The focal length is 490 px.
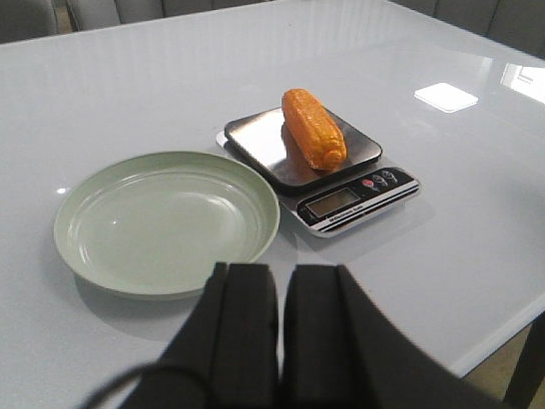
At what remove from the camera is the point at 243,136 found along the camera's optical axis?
21.09 inches

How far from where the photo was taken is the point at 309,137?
0.478m

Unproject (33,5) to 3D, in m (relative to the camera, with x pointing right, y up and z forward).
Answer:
(-0.467, 0.389, 0.959)

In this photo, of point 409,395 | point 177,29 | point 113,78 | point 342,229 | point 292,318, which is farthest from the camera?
point 177,29

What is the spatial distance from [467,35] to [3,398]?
36.45 inches

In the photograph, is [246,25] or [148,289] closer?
[148,289]

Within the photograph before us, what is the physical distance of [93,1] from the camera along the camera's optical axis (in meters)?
1.043

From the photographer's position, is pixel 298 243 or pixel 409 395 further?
pixel 298 243

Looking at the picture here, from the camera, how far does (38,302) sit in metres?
0.401

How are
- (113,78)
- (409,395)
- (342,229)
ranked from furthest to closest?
(113,78) > (342,229) > (409,395)

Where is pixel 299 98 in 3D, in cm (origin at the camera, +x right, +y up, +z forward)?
(3.0, 11.7, 53.3)

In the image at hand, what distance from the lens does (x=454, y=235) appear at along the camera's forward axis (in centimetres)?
48.3

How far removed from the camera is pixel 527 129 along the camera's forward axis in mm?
655

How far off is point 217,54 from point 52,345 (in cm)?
56.4

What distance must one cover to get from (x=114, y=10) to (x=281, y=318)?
0.979 m

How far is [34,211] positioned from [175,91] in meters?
0.289

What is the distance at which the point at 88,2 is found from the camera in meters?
1.030

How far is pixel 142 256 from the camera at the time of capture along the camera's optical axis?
1.418ft

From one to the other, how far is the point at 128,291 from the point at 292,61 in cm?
53.9

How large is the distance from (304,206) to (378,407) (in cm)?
40.2

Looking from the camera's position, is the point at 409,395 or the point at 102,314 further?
the point at 102,314

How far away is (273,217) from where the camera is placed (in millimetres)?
449

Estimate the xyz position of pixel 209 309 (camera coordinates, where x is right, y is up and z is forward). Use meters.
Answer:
(-0.012, -0.020, 0.094)
